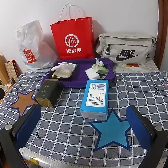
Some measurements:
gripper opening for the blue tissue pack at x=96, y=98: 92 mm
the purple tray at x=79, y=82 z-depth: 476 mm
